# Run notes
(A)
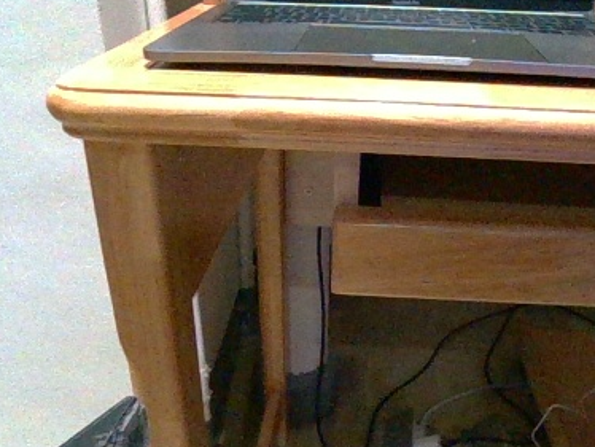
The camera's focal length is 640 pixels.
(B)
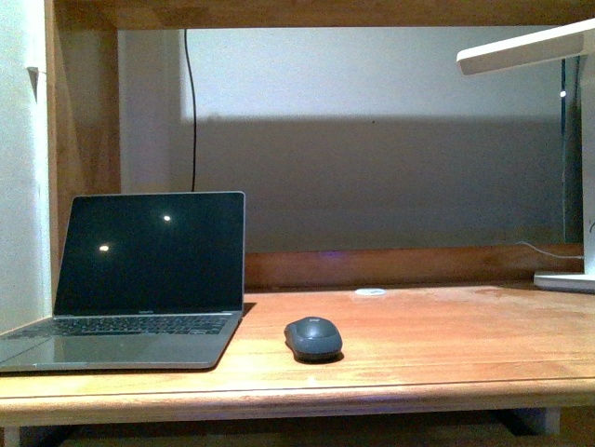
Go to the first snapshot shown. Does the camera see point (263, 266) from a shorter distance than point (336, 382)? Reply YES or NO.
YES

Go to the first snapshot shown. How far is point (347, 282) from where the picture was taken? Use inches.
13 inches

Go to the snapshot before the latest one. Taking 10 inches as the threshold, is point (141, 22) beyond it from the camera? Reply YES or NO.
YES

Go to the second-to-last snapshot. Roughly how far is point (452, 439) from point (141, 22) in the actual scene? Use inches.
32 inches

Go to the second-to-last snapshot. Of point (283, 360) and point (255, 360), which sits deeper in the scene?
point (255, 360)

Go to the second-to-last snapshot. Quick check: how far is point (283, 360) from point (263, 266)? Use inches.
7 inches

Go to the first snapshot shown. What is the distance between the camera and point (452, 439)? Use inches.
42 inches

